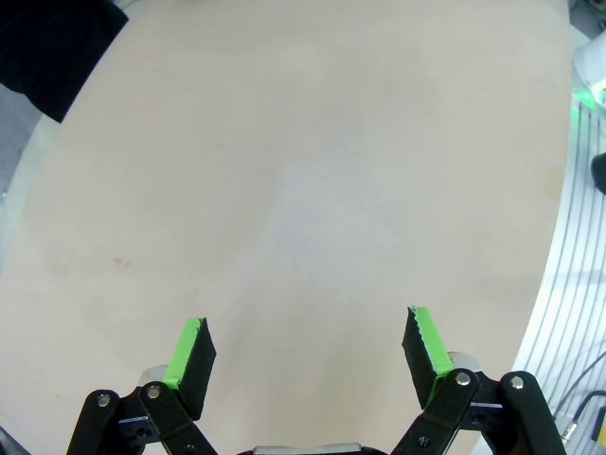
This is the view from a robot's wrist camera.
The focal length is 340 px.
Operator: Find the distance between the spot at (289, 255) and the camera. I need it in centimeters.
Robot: ~32.6 centimeters.
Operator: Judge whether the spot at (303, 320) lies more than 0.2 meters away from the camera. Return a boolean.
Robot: True
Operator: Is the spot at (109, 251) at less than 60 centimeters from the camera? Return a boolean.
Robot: True
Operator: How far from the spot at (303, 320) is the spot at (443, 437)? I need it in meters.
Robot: ~0.252 meters.
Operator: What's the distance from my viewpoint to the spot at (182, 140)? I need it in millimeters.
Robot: ~346 millimeters.
